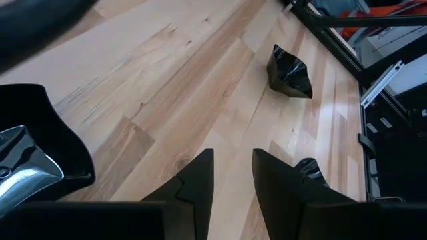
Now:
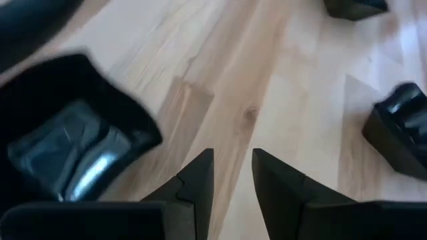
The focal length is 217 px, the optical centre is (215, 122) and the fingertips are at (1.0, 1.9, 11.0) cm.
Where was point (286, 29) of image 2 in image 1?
[234, 91]
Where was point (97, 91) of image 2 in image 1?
[44, 120]
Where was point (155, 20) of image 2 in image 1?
[120, 60]
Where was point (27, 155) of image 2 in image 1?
out of view
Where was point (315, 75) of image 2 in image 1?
[247, 136]
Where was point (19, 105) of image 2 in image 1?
out of view
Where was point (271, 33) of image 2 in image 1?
[220, 92]
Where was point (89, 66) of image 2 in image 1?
[43, 96]
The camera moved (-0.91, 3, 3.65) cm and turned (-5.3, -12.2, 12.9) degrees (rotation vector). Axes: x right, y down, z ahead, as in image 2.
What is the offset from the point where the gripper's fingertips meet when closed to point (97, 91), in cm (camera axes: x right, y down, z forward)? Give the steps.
In image 1: (44, 120)
Lens distortion: small
Without the rotation = (44, 120) rotated by (5.3, 12.2, -12.9) degrees = (110, 130)
Parallax in y = 130 − 91 = 39 px
Pixels from centre = 130 − 122 = 8 px
Depth = (focal length × move down − pixels from centre × move ahead) / parallax = (217 × 3 − 8 × 3.65) / 39 = (651 − 29.2) / 39 = 621.8 / 39 = 15.9 cm
Right of the camera = (x − centre x) × depth / focal length = (97 − 215) × 15.9 / 217 = -8.6 cm
Down from the camera = (y − centre y) × depth / focal length = (91 − 122) × 15.9 / 217 = -2.3 cm
Offset = (right, down, depth) − fingertips = (-8.6, -2.3, 15.9) − (1.0, 1.9, 11.0) = (-9.6, -4.2, 4.9) cm
If I closed now, would that point be between the fingertips? no
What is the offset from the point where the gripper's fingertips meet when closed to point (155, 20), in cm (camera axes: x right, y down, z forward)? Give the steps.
In image 1: (120, 60)
Lens distortion: small
Without the rotation = (120, 60) rotated by (5.3, 12.2, -12.9) degrees = (156, 60)
Parallax in y = 60 − 20 = 40 px
Pixels from centre = 60 − 122 = -62 px
Depth = (focal length × move down − pixels from centre × move ahead) / parallax = (217 × 3 − (-62) × 3.65) / 40 = (651 − (-226.3)) / 40 = 877.3 / 40 = 21.9 cm
Right of the camera = (x − centre x) × depth / focal length = (155 − 215) × 21.9 / 217 = -6.1 cm
Down from the camera = (y − centre y) × depth / focal length = (20 − 122) × 21.9 / 217 = -10.3 cm
Offset = (right, down, depth) − fingertips = (-6.1, -10.3, 21.9) − (1.0, 1.9, 11.0) = (-7.1, -12.2, 10.9) cm
If I closed now, would that point be between the fingertips? no
